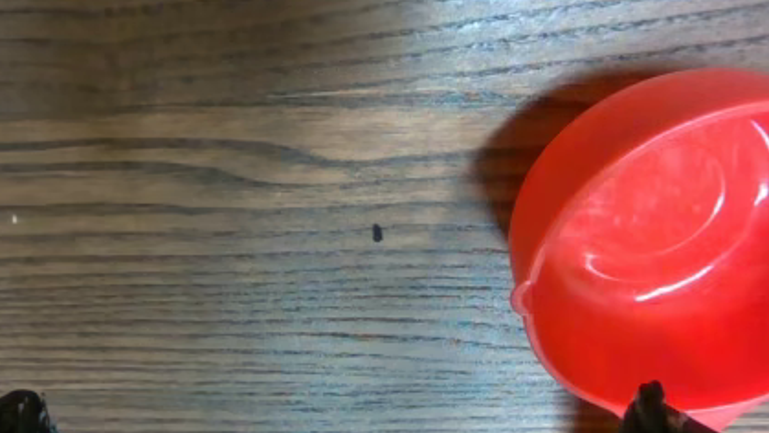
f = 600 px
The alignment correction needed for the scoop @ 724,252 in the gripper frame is 0.080m right and 0.011m up.
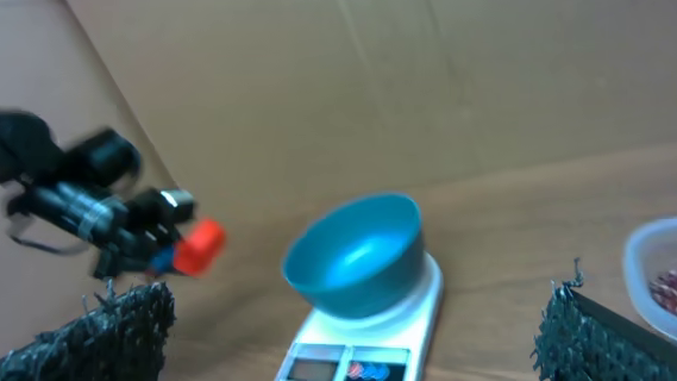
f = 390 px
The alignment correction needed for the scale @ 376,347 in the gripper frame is 0.014m right and 0.256m down.
